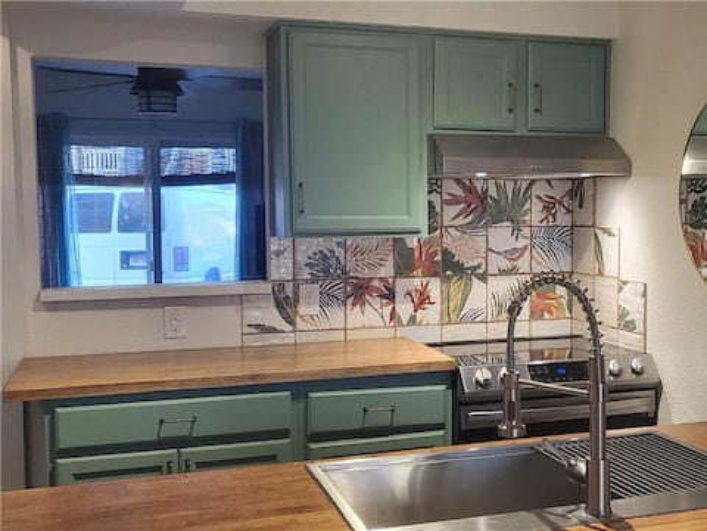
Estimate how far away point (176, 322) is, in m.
3.453
